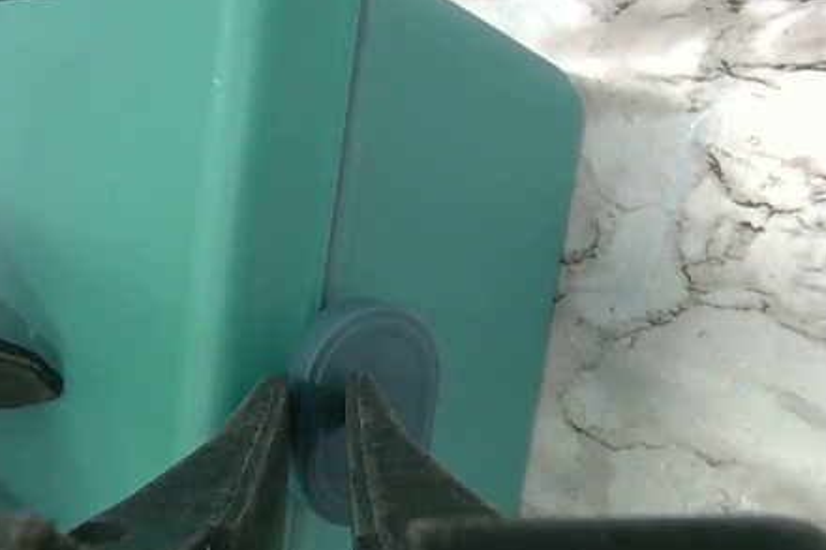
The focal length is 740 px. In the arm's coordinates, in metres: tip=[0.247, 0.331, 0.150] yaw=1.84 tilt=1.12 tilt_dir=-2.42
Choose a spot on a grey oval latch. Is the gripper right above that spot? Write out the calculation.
Grey oval latch: pixel (359, 335)
Going straight down, the gripper lands at: (320, 394)
Offset right in the image: about 0.005 m
Offset up in the image: about 0.012 m
Image right, in the arm's axes = (cos(yaw), sin(yaw)) = (cos(1.84), sin(1.84)) = (-0.266, 0.964)
Image up, in the arm's axes = (-sin(yaw), cos(yaw)) = (-0.964, -0.266)
Move = offset right * image right + offset up * image up = 0.005 * (-0.266, 0.964) + 0.012 * (-0.964, -0.266) = (-0.013, 0.002) m
New position = tip + move = (0.247, 0.331) + (-0.013, 0.002) = (0.234, 0.333) m
Length of the move = sqrt((-0.013)^2 + 0.002^2) = 0.013 m
Lined up (within 0.02 m)? 0.013 < 0.02, so yes
